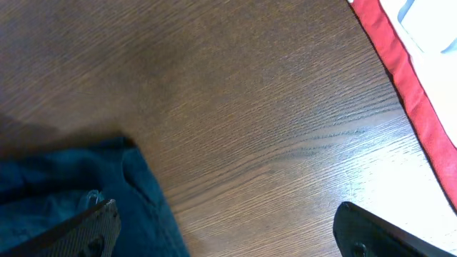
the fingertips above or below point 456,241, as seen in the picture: Above.
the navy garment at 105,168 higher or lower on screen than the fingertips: Higher.
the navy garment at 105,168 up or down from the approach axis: Down.
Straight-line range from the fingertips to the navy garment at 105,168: 21.6cm.
